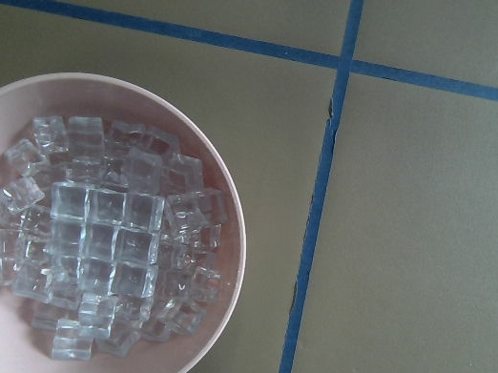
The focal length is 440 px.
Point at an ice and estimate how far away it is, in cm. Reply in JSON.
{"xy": [22, 156], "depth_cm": 30.3}
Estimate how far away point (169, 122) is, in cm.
28.5
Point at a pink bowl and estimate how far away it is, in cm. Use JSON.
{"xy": [20, 369], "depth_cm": 28.5}
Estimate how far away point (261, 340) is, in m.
0.364
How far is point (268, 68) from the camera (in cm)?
35.1
